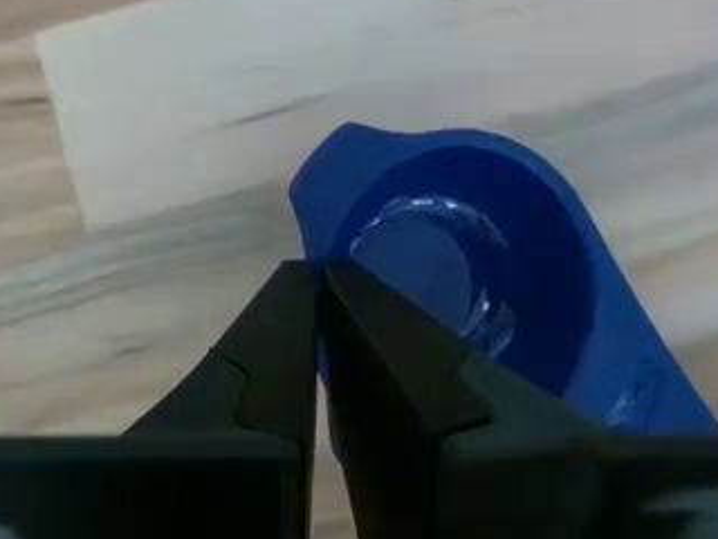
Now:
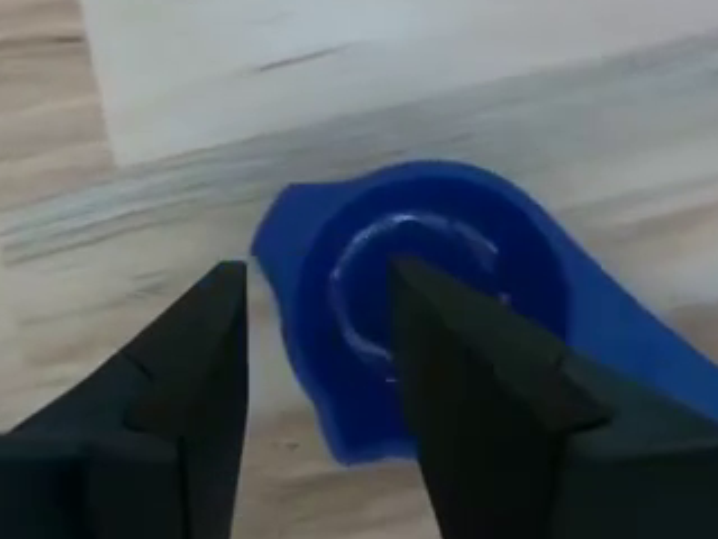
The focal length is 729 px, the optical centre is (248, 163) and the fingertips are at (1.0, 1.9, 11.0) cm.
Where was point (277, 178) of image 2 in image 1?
[254, 235]
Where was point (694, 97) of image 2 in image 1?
[671, 137]
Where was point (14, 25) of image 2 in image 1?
out of view
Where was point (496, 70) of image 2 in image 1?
[476, 116]
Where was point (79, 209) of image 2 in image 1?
[53, 274]
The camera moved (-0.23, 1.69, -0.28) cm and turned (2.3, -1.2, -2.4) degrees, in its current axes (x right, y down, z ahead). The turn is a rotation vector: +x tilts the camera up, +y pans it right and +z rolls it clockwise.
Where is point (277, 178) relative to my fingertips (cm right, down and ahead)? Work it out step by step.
Same point in image 1: (254, 235)
Lens distortion: small
Without the rotation = (254, 235) rotated by (-2.3, 1.2, 2.4) degrees = (266, 265)
Shift in y = 265 - 178 = 87 px
Pixels from centre = 265 - 163 = 102 px
Depth = (focal length * move down - pixels from centre * move ahead) / shift = (729 * 1.69 - 102 * (-0.28)) / 87 = (1232.01 - (-28.56)) / 87 = 1260.57 / 87 = 14.5 cm
Right of the camera = (x - centre x) * depth / focal length = (277 - 248) * 14.5 / 729 = 0.6 cm
Down from the camera = (y - centre y) * depth / focal length = (178 - 163) * 14.5 / 729 = 0.3 cm
From the fingertips = (right, down, depth) - fingertips = (0.6, 0.3, 14.5) - (1.0, 1.9, 11.0) = (-0.4, -1.6, 3.5) cm
Would closing now pinch that exact spot? no
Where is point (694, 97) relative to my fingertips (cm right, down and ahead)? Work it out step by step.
Same point in image 1: (671, 137)
Lens distortion: small
Without the rotation = (671, 137) rotated by (-2.3, 1.2, 2.4) degrees = (692, 184)
Shift in y = 184 - 97 = 87 px
Pixels from centre = 184 - 163 = 21 px
Depth = (focal length * move down - pixels from centre * move ahead) / shift = (729 * 1.69 - 21 * (-0.28)) / 87 = (1232.01 - (-5.88)) / 87 = 1237.89 / 87 = 14.2 cm
Right of the camera = (x - centre x) * depth / focal length = (694 - 248) * 14.2 / 729 = 8.7 cm
Down from the camera = (y - centre y) * depth / focal length = (97 - 163) * 14.2 / 729 = -1.3 cm
From the fingertips = (right, down, depth) - fingertips = (8.7, -1.3, 14.2) - (1.0, 1.9, 11.0) = (7.7, -3.2, 3.2) cm
Would closing now pinch that exact spot? no
